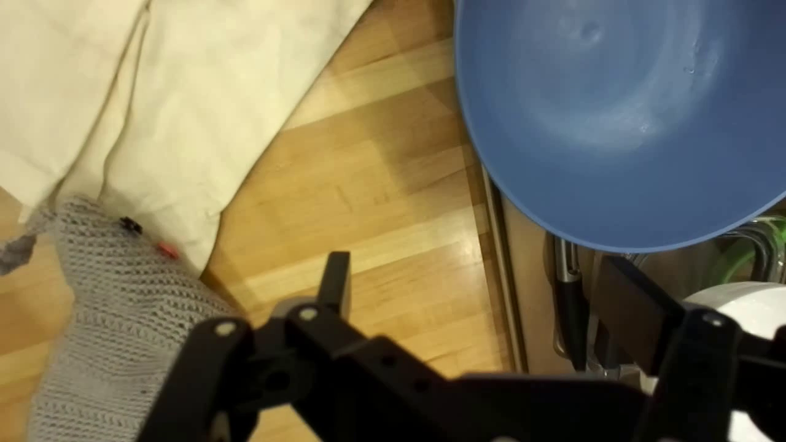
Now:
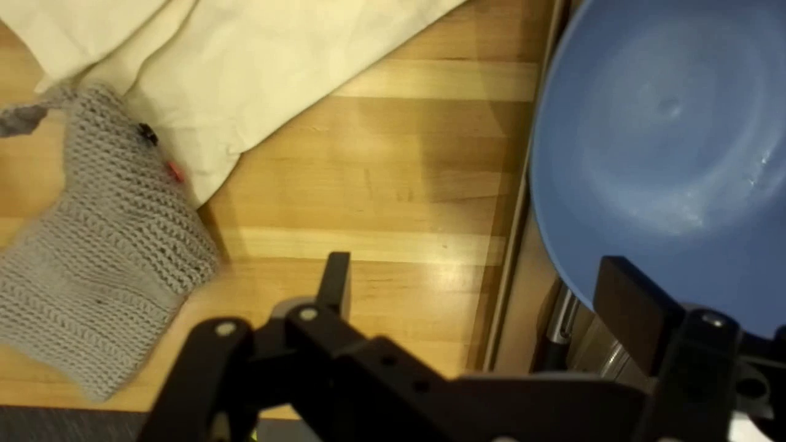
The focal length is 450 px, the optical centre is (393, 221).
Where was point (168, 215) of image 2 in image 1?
[174, 291]
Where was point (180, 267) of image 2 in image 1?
hidden
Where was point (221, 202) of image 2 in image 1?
[220, 263]
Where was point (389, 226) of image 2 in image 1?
[377, 230]
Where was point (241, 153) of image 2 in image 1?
[220, 213]
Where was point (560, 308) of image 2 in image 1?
[560, 249]
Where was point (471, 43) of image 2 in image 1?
[389, 40]
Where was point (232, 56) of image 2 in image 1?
[181, 129]
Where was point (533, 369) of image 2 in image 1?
[558, 313]
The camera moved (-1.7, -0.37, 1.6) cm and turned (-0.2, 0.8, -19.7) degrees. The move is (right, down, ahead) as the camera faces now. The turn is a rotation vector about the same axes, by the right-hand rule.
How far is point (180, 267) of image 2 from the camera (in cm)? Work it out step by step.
In image 1: hidden, so can't triangulate
Depth by eye ~ 34.5 cm
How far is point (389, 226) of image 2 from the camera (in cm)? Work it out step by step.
In image 1: (377, 230)
Lens distortion: small
With the camera's turn undone = (377, 230) rotated by (0.2, -0.8, 19.7) degrees = (369, 221)
Shift in x = 369 - 389 = -20 px
Pixels from centre = 369 - 393 = -24 px
Depth = (focal length * move right - pixels from centre * move ahead) / shift = (450 * (-1.7) - (-24) * 1.6) / (-20) = (-765 - (-38.4)) / (-20) = -726.6 / (-20) = 36.3 cm
